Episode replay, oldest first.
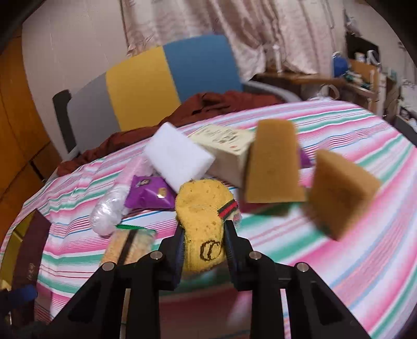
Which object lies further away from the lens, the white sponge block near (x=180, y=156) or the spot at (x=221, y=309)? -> The white sponge block near (x=180, y=156)
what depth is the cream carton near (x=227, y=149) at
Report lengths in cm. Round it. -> 18 cm
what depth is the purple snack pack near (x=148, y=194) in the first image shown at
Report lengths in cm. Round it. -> 18 cm
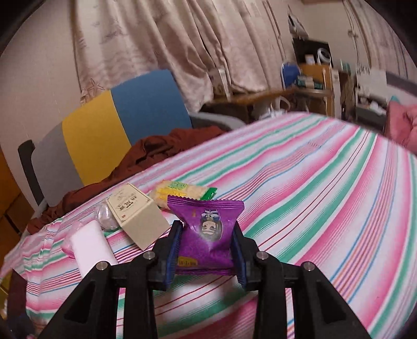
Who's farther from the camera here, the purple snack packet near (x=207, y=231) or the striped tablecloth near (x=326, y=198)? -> The striped tablecloth
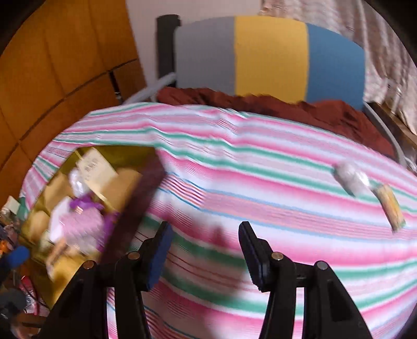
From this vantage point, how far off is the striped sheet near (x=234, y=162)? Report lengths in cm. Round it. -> 25 cm
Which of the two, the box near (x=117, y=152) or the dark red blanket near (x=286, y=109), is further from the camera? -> The dark red blanket
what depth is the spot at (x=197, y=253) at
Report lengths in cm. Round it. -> 17 cm
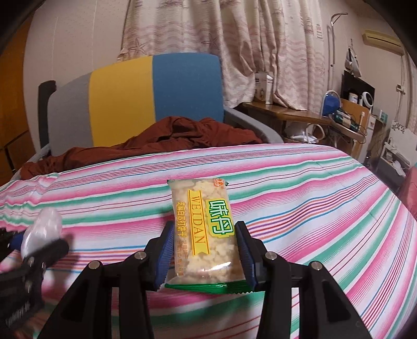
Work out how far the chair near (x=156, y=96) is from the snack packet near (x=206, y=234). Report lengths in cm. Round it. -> 81 cm
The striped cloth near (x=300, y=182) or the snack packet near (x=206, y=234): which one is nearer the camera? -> The snack packet
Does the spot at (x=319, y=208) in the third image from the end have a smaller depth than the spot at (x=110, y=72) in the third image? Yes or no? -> Yes
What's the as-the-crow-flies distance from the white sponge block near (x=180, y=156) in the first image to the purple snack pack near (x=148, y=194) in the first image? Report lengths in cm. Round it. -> 6 cm
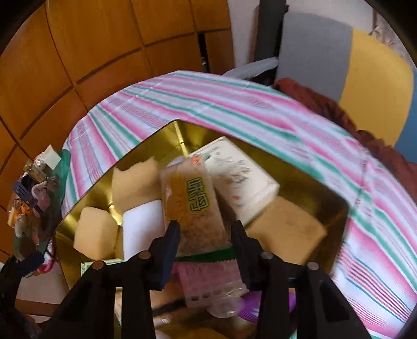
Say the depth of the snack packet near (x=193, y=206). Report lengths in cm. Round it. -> 13 cm
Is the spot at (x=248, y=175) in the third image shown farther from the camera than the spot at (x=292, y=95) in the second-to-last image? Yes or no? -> No
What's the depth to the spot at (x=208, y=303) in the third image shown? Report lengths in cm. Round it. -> 13 cm
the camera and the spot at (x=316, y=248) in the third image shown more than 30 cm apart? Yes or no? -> No
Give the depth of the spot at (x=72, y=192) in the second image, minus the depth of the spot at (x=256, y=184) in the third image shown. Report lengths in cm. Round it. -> 14 cm
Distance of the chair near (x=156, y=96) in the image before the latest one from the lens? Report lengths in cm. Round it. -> 72 cm
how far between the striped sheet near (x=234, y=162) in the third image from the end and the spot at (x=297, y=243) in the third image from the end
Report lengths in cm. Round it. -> 15 cm
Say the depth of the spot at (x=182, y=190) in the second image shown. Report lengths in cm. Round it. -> 23 cm
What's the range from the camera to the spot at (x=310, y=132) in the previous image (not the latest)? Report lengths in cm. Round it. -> 86 cm
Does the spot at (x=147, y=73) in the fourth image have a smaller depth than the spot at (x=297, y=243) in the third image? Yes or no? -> No
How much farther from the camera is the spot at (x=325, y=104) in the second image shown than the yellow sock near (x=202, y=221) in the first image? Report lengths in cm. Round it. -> 113 cm
